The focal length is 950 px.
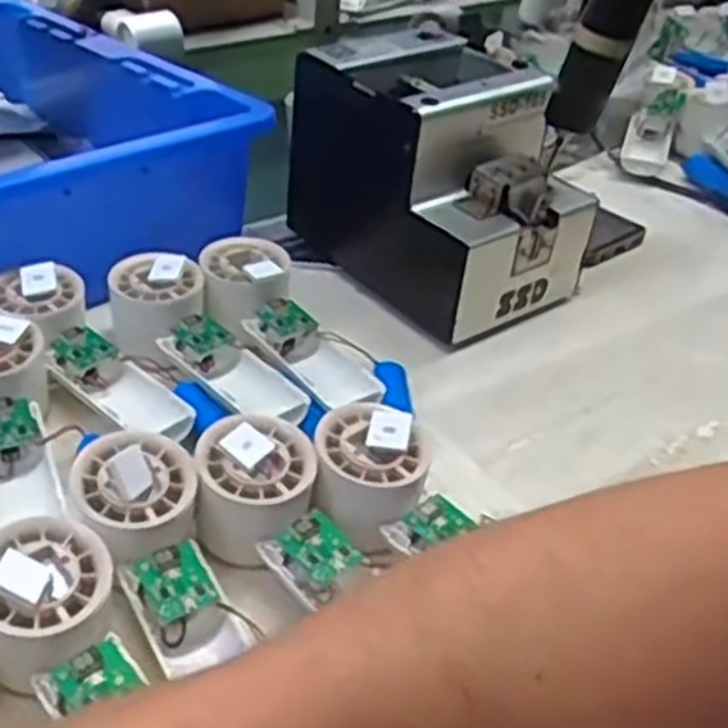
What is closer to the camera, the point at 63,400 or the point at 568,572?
the point at 568,572

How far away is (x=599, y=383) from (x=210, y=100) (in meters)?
0.34

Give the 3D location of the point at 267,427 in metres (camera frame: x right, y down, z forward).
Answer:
(-0.047, 0.031, 0.463)

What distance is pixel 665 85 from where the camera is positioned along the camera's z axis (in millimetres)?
891

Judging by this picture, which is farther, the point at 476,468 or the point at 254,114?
the point at 254,114

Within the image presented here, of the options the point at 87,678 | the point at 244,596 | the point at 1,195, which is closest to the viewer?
the point at 87,678

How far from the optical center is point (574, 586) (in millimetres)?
263

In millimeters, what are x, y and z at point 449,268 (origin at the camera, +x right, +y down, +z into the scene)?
(53, -60, 603)

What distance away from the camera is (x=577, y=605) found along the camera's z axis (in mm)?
260

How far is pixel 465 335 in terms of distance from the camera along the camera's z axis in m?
0.62

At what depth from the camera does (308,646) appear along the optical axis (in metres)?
0.27

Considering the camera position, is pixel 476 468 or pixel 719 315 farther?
pixel 719 315

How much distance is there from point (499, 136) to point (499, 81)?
0.116ft

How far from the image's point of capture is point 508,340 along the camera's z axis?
623 millimetres

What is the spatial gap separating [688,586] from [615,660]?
0.03 metres

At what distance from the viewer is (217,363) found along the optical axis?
562mm

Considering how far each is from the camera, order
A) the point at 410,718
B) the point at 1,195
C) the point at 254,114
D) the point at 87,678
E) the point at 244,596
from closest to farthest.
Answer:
the point at 410,718, the point at 87,678, the point at 244,596, the point at 1,195, the point at 254,114

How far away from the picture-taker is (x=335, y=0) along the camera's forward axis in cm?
120.4

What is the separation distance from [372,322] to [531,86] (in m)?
0.19

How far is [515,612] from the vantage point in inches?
10.27

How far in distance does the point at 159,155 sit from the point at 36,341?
0.508ft

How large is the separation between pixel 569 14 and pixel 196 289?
74.2 cm

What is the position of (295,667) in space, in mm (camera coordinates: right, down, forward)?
(-19, 82, 260)
